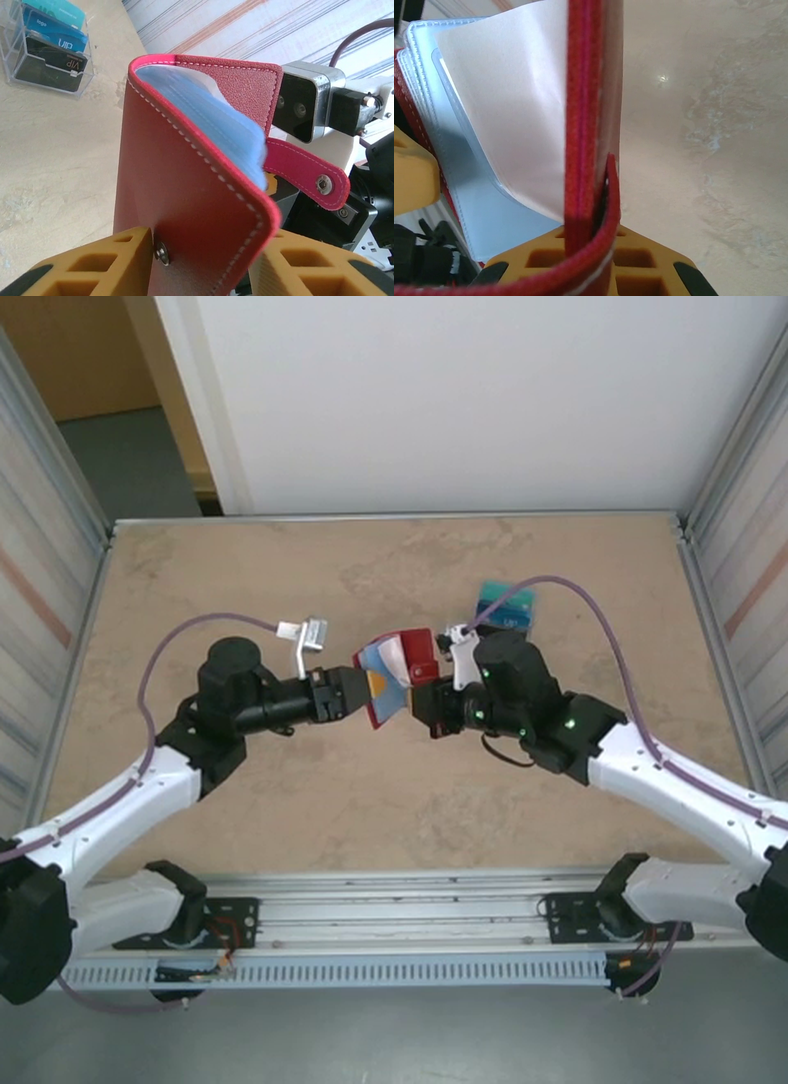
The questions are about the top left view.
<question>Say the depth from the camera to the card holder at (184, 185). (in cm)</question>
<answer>Roughly 6.8 cm.</answer>
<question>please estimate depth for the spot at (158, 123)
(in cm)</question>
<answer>Roughly 7.2 cm.</answer>
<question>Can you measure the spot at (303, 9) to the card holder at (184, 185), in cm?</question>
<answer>Roughly 70.1 cm.</answer>
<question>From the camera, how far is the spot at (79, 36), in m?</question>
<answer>Roughly 0.362 m.</answer>
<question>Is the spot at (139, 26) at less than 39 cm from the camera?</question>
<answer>No.</answer>
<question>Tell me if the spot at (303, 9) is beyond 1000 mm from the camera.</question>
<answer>No.</answer>
